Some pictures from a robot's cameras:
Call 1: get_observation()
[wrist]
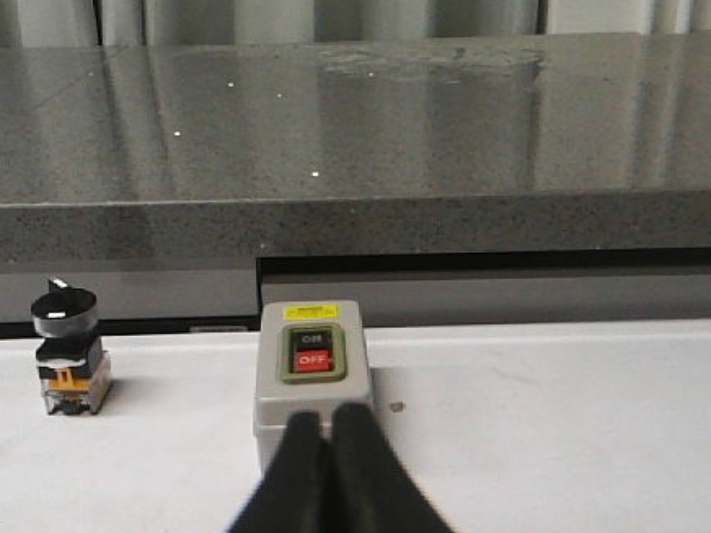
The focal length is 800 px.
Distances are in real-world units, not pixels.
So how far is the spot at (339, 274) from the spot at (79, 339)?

Looks like 17.5 cm.

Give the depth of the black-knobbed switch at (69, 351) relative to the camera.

Close to 43.1 cm.

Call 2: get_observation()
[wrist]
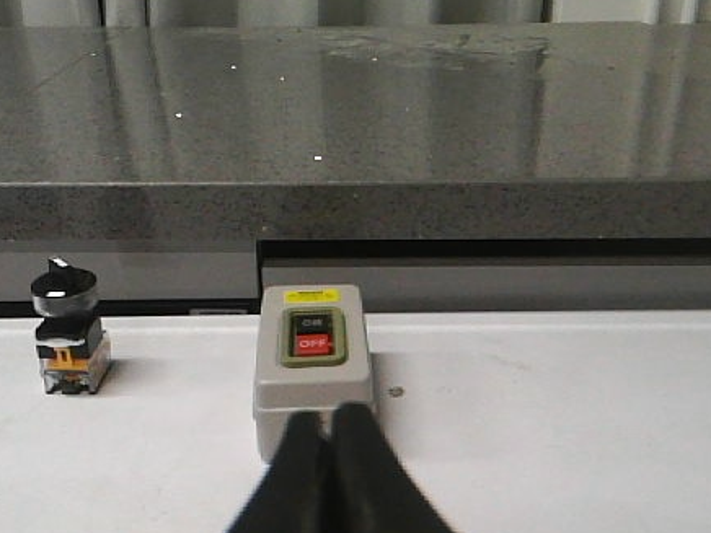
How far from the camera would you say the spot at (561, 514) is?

The depth is 37.4 cm.

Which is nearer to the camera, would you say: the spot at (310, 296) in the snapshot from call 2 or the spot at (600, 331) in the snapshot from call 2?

The spot at (310, 296) in the snapshot from call 2 sits closer.

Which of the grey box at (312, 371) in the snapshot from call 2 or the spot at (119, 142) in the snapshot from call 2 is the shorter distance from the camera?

The grey box at (312, 371) in the snapshot from call 2 is closer to the camera.

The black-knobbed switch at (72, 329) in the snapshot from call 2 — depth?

The depth is 43.0 cm.

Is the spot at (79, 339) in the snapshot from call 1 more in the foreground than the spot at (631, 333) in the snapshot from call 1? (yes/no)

yes

